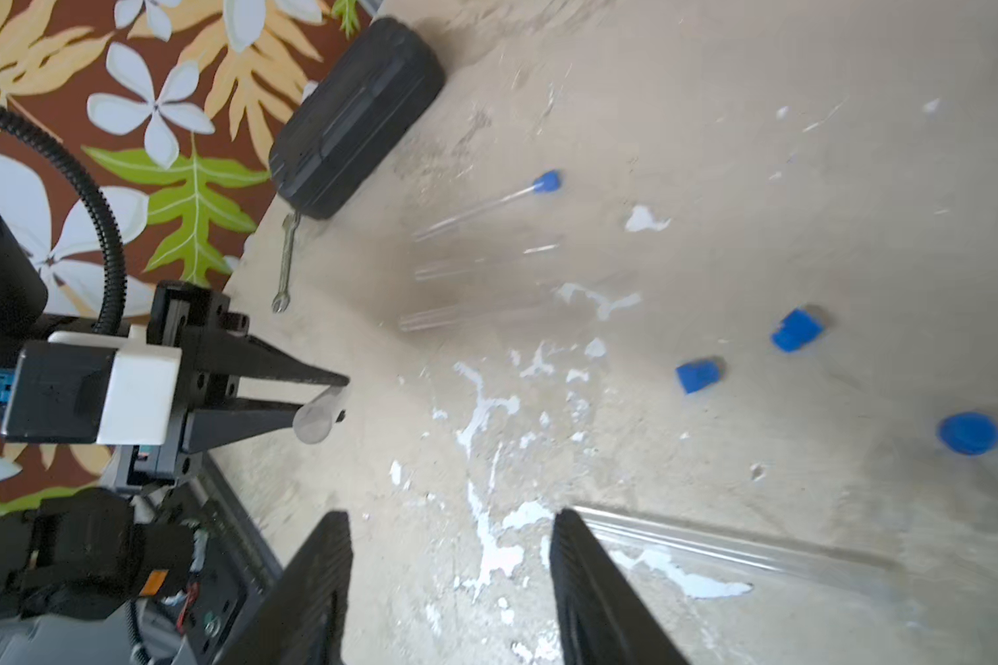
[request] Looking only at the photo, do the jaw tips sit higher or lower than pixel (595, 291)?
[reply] lower
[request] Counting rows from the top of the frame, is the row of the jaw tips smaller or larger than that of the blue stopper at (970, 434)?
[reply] larger
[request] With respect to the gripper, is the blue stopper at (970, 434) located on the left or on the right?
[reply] right
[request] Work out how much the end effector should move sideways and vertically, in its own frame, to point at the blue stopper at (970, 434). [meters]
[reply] right by 0.228 meters / down by 0.054 meters
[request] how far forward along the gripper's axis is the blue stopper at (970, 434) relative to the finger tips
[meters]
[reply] 0.084 meters
